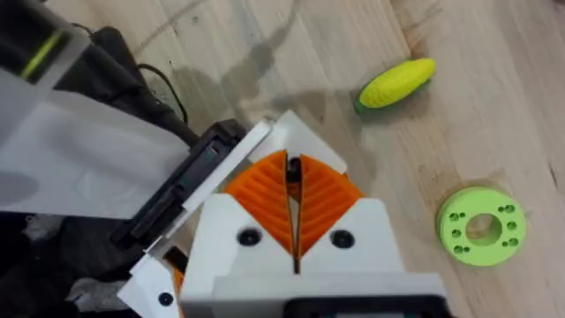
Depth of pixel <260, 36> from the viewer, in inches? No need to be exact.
14 in
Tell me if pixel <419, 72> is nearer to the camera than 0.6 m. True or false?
true
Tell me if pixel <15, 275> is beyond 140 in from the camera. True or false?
false
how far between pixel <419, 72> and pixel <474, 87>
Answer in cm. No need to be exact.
8 cm
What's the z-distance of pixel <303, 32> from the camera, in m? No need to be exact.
0.36 m
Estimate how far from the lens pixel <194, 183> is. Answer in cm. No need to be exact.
19 cm
